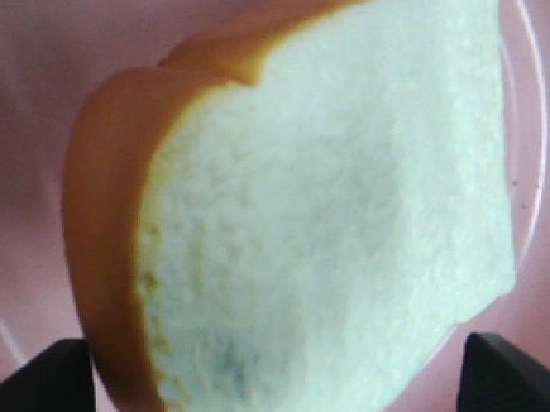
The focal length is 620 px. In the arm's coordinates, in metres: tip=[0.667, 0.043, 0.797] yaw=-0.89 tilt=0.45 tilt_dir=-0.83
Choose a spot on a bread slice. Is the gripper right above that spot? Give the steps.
Bread slice: pixel (287, 215)
Going straight down, the gripper lands at: (183, 271)
Error right in the picture ~ 0.004 m
Error up in the picture ~ 0.032 m
Picture right, in the arm's axes = (cos(yaw), sin(yaw)) = (cos(-0.89), sin(-0.89)) = (0.629, -0.777)
Picture up, in the arm's axes = (-sin(yaw), cos(yaw)) = (0.777, 0.629)
Move = error right * picture right + error up * picture up = 0.004 * (0.629, -0.777) + 0.032 * (0.777, 0.629) = (0.027, 0.017) m
Target = tip + move = (0.667, 0.043) + (0.027, 0.017) = (0.694, 0.060) m
Distance to move = sqrt(0.027**2 + 0.017**2) = 0.032 m
Lined up (within 0.02 m)? 0.032 >= 0.02, so no
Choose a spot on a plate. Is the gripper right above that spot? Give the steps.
Plate: pixel (20, 23)
Going straight down, the gripper lands at: (183, 271)
Error right in the picture ~ -0.034 m
Error up in the picture ~ 0.063 m
Picture right, in the arm's axes = (cos(yaw), sin(yaw)) = (cos(-0.89), sin(-0.89)) = (0.629, -0.777)
Picture up, in the arm's axes = (-sin(yaw), cos(yaw)) = (0.777, 0.629)
Move = error right * picture right + error up * picture up = -0.034 * (0.629, -0.777) + 0.063 * (0.777, 0.629) = (0.028, 0.066) m
Target = tip + move = (0.667, 0.043) + (0.028, 0.066) = (0.695, 0.109) m
Distance to move = sqrt(0.028**2 + 0.066**2) = 0.072 m
Lined up (within 0.02 m)? 0.072 >= 0.02, so no
